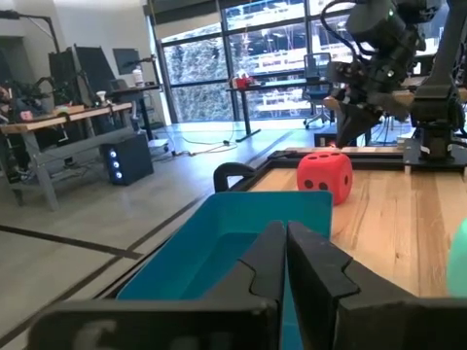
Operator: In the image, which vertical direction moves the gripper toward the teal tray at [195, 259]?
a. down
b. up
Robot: a. down
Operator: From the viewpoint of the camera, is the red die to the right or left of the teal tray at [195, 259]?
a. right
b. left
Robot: a. right
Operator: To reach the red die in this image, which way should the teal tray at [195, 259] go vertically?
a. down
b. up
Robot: b. up
